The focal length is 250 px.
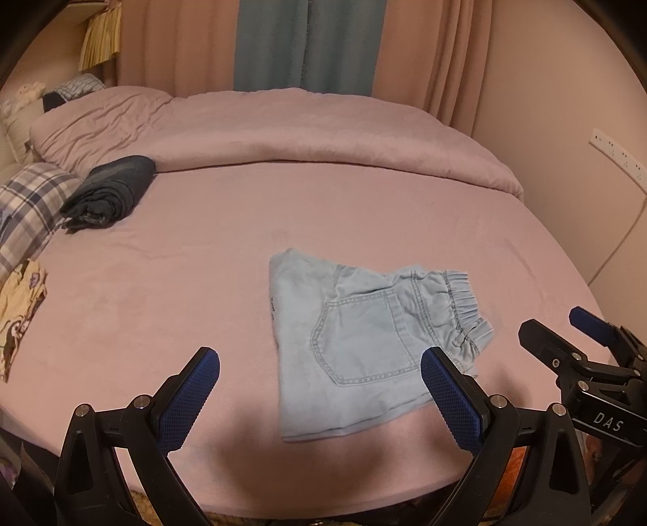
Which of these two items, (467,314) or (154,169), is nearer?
(467,314)

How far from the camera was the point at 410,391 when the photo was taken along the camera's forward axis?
22.2 cm

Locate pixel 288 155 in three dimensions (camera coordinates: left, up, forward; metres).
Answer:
(0.091, 0.302, 0.594)

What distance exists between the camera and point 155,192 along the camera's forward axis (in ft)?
1.536

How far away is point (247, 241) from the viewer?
37.2 cm

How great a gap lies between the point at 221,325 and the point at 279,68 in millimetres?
1415

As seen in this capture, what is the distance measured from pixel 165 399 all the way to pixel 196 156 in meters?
0.656

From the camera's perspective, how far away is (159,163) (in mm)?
523

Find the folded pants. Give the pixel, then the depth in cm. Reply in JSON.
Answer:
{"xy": [356, 348], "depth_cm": 25.3}

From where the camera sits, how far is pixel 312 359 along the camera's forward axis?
239 mm

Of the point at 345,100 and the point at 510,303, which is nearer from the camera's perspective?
the point at 510,303

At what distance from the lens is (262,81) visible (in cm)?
106.4

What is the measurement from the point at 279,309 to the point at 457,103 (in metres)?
1.550

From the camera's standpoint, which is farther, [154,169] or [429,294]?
[154,169]

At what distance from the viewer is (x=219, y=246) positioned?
0.361 metres

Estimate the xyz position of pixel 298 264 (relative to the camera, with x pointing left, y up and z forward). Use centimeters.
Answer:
(3.3, 0.9, 32.8)

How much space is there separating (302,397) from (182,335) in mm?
157

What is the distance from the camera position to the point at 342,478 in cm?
16.1
